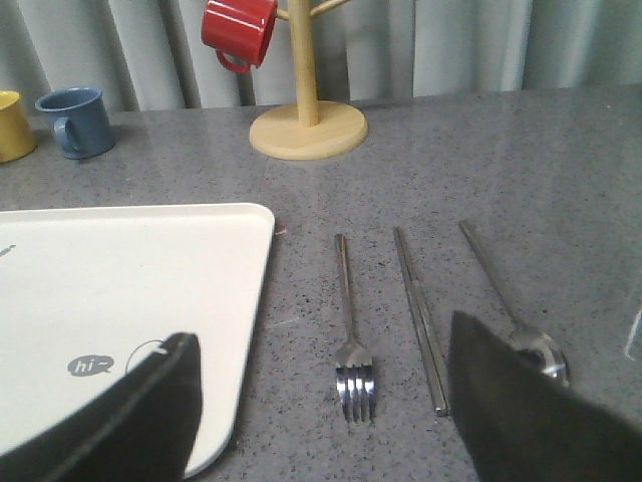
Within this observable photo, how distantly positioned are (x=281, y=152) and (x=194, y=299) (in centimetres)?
23.8

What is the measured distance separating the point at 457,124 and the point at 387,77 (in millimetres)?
141

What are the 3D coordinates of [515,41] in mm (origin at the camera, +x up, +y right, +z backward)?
(243, 256, -646)

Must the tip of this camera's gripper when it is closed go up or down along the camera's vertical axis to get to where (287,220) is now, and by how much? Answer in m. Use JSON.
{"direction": "up", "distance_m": 0.041}

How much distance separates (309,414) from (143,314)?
0.515 ft

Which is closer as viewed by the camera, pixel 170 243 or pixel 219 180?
pixel 170 243

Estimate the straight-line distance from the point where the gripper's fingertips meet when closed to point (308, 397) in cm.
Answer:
21.0

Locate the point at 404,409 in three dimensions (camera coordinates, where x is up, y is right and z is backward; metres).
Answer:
(-0.109, 0.053, -0.301)

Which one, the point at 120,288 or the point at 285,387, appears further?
the point at 120,288

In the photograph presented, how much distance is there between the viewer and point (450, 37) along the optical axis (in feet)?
2.131

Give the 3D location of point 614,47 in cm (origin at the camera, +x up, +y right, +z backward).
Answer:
(24.1, 39.4, -66.2)

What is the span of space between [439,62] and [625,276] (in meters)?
0.396

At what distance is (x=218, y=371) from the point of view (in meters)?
0.333

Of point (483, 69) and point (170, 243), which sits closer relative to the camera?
point (170, 243)

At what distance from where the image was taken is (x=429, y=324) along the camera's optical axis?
1.142ft

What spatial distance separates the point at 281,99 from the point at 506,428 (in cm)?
66.3

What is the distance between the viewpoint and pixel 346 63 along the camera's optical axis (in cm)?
69.4

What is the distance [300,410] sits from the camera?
1.004ft

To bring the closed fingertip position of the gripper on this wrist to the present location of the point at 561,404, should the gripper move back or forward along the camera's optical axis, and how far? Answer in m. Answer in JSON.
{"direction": "back", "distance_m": 0.038}

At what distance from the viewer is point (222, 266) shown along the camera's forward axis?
0.421m

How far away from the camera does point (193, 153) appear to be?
0.601 m

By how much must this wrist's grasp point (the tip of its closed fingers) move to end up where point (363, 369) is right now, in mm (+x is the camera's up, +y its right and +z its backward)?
(-58, 27, -205)

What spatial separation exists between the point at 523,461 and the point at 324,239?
0.365 metres

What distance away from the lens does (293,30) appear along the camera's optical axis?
21.41 inches

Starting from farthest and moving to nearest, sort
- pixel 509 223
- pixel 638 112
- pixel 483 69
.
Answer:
pixel 483 69
pixel 638 112
pixel 509 223

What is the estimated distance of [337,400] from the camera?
12.19 inches

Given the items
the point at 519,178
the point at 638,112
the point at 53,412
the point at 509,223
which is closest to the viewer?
the point at 53,412
